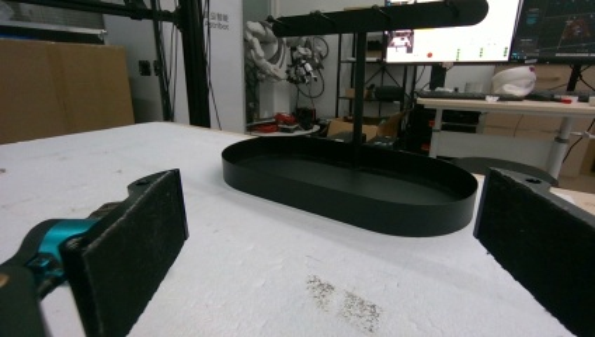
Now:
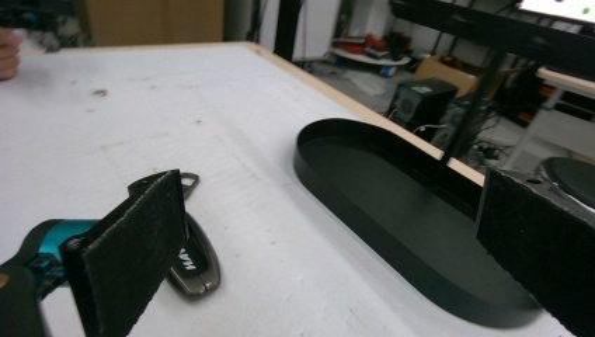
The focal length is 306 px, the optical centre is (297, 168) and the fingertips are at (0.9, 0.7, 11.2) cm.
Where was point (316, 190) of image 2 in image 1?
[250, 187]
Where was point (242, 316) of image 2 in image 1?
[195, 287]
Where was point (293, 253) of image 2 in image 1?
[240, 233]
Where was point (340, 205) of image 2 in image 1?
[275, 187]
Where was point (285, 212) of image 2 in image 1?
[224, 210]
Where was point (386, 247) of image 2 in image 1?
[327, 203]
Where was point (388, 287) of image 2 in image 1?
[338, 234]
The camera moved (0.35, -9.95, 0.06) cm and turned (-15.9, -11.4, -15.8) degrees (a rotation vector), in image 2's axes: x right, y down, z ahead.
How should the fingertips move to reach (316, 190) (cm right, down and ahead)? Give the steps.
In image 1: (250, 187)
Lens distortion: small
Without the rotation = (250, 187) rotated by (15.9, 11.4, 15.8) degrees = (319, 97)
Parallax in y = 97 - 190 = -93 px
Pixels from centre = 97 - 168 = -71 px
Depth = (focal length * move down - pixels from centre * move ahead) / parallax = (306 * (-9.95) - (-71) * 0.06) / (-93) = (-3044.7 - (-4.26)) / (-93) = -3040.44 / (-93) = 32.7 cm
Right of the camera = (x - centre x) * depth / focal length = (316 - 297) * 32.7 / 306 = 2.0 cm
Down from the camera = (y - centre y) * depth / focal length = (190 - 168) * 32.7 / 306 = 2.4 cm
Offset = (right, down, depth) - fingertips = (2.0, 2.4, 32.7) - (0.9, 0.7, 11.2) = (1.1, 1.7, 21.5) cm
Between the fingers? no
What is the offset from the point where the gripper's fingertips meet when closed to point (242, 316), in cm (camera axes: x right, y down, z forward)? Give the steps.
In image 1: (195, 287)
Lens distortion: small
Without the rotation = (195, 287) rotated by (15.9, 11.4, 15.8) degrees = (248, 173)
Parallax in y = 173 - 316 = -143 px
Pixels from centre = 173 - 168 = 5 px
Depth = (focal length * move down - pixels from centre * move ahead) / parallax = (306 * (-9.95) - 5 * 0.06) / (-143) = (-3044.7 - 0.3) / (-143) = -3045 / (-143) = 21.3 cm
Right of the camera = (x - centre x) * depth / focal length = (242 - 297) * 21.3 / 306 = -3.8 cm
Down from the camera = (y - centre y) * depth / focal length = (316 - 168) * 21.3 / 306 = 10.3 cm
Offset = (right, down, depth) - fingertips = (-3.8, 10.3, 21.3) - (0.9, 0.7, 11.2) = (-4.7, 9.6, 10.1) cm
Between the fingers? no
